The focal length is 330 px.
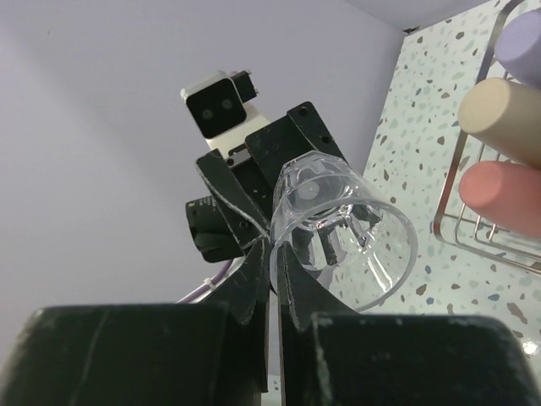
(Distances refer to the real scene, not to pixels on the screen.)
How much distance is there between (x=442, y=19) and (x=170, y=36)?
1.803 ft

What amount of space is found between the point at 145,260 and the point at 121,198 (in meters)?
0.145

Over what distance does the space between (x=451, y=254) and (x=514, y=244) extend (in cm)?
9.7

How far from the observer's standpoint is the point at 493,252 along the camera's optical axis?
1.517ft

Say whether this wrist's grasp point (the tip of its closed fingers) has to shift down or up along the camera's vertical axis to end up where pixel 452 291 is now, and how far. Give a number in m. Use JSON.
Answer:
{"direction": "down", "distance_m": 0.110}

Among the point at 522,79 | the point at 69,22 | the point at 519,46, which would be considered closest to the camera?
the point at 519,46

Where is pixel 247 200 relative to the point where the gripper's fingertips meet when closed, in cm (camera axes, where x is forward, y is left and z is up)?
(6.7, 1.8, 2.3)

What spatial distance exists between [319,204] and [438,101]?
1.908ft

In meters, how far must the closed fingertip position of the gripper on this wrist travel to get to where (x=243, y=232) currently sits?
0.090

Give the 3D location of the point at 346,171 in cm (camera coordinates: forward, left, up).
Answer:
(17.7, -3.7, 2.0)

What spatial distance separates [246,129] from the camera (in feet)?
0.918

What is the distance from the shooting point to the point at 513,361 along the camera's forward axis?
0.031 m

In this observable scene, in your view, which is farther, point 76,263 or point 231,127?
point 76,263

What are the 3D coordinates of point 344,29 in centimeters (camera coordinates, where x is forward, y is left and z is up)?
(75.2, -15.3, 40.8)

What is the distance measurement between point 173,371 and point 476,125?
401 mm

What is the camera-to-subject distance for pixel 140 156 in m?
0.685

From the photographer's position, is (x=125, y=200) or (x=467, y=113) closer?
(x=467, y=113)

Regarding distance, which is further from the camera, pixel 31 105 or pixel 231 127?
pixel 31 105

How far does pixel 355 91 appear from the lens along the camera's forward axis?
0.791m

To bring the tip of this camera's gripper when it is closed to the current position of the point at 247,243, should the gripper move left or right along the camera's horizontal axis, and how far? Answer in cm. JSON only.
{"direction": "left", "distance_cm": 2.0}

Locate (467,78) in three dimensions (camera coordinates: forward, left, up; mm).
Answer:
(571, -330, 225)

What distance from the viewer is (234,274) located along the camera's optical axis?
0.332 feet

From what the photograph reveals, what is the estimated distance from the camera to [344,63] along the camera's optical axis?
769 mm

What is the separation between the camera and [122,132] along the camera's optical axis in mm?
666

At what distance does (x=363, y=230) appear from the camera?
18.8 cm

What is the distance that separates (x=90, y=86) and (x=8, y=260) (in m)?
0.382

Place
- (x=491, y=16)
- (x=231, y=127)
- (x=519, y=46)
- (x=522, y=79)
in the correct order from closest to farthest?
(x=231, y=127) → (x=519, y=46) → (x=522, y=79) → (x=491, y=16)
